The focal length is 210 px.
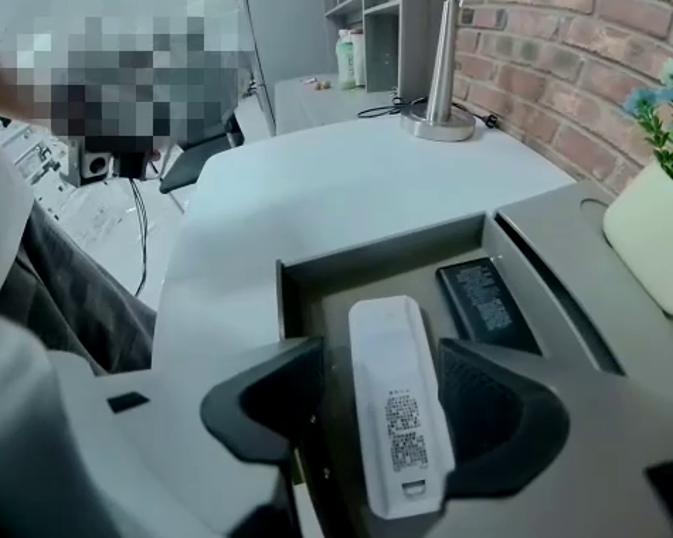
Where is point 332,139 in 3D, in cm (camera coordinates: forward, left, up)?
(34.5, 1.4, 23.2)

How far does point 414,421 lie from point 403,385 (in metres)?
0.020

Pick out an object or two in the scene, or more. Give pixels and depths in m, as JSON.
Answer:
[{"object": "white remote control", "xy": [396, 401], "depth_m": 0.107}]

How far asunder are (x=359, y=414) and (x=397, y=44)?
2.946ft

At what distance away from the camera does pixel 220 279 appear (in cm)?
20.8

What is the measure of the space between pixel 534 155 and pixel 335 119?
1.476ft

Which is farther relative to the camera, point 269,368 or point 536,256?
point 536,256

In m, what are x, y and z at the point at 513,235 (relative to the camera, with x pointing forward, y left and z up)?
(0.133, -0.139, 0.023)

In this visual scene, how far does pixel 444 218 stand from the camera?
0.666 ft

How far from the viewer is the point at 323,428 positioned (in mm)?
126

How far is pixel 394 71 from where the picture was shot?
534 millimetres

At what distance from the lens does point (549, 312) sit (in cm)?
10.7

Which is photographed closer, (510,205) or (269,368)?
(269,368)

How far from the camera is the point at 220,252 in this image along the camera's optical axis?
227 mm

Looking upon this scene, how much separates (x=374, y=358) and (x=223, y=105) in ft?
5.384

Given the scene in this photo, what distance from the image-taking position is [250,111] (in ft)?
9.978

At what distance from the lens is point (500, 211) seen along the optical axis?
13.8cm

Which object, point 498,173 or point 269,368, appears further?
point 498,173
